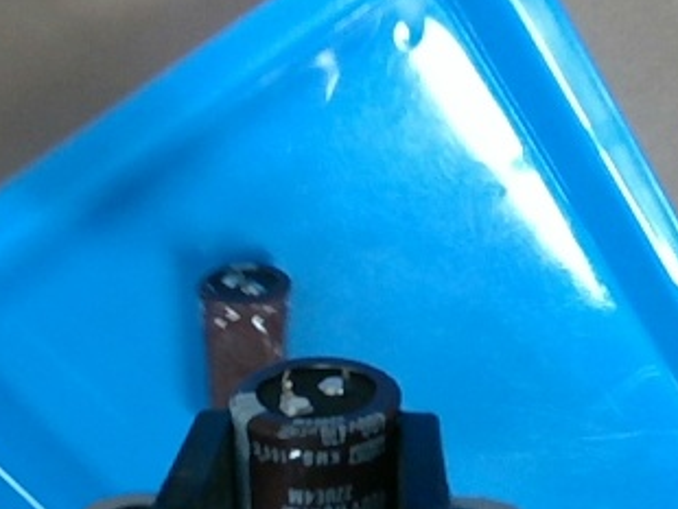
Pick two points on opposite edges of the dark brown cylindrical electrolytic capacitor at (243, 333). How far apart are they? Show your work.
Real span ≈ 2.4 cm
Endpoints: (206, 337), (285, 329)
Span in pixels = √((285 - 206)² + (337 - 329)²) = 79 px
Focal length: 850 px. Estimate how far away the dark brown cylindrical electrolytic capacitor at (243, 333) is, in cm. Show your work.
Depth = focal length · real span / span in pixels = 850 · 2.4 / 79 = 25.8 cm
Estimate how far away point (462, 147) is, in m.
0.28
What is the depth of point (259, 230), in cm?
27.7
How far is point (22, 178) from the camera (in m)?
0.23
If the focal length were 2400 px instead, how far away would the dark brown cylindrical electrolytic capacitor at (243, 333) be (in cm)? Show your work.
Depth = focal length · real span / span in pixels = 2400 · 2.4 / 79 = 72.9 cm
